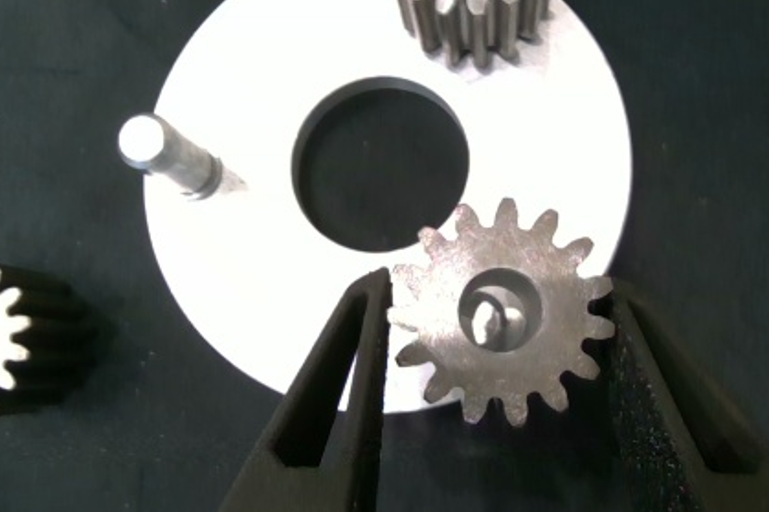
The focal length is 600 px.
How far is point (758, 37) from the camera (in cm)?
16.9
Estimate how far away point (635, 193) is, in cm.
16.8
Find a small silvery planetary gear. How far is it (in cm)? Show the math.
Pixel: (500, 318)
Edges: (493, 224), (510, 423)
Size in pixels = sqrt((510 - 493)**2 + (423 - 224)**2) = 200 px
True size ~ 3.6 cm
Depth = focal length * true size / size in pixels = 600 * 3.6 / 200 = 10.8 cm
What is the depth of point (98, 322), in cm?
17.6
